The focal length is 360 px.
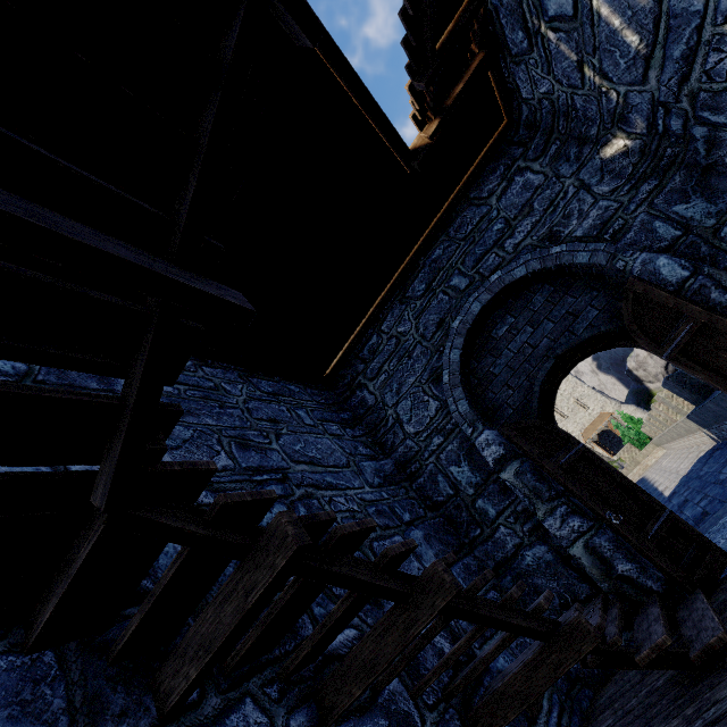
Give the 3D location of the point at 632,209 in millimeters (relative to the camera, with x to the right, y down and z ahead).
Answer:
(3736, -2140, 5055)

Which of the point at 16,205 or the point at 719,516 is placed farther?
the point at 719,516

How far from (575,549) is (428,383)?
120 inches

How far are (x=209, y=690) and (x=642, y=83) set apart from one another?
22.8 feet

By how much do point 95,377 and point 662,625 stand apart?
18.7ft

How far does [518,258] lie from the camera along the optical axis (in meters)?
5.83

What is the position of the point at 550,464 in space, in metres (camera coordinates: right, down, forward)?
(2.47, 1.33, 4.80)

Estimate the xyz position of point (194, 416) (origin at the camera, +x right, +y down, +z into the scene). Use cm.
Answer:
(-190, 60, 410)

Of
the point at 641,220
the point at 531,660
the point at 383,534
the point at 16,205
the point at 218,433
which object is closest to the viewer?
the point at 16,205

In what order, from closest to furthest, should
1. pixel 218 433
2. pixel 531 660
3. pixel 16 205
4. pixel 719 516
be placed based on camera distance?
1. pixel 16 205
2. pixel 531 660
3. pixel 218 433
4. pixel 719 516

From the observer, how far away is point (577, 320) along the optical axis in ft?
18.1

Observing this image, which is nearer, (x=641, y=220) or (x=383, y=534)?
(x=383, y=534)

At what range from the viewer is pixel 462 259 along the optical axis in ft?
21.0

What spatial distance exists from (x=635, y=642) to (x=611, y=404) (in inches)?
2503

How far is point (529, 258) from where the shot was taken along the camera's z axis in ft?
18.5

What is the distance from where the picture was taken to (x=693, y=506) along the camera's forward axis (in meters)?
7.43

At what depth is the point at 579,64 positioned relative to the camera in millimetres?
4562

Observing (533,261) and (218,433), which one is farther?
(533,261)

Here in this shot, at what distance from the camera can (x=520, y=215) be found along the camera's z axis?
5.96m

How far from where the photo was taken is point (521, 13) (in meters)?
4.46

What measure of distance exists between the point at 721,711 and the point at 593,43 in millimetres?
6271

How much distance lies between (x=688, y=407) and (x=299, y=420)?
12980 millimetres

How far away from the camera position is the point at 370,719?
249 cm
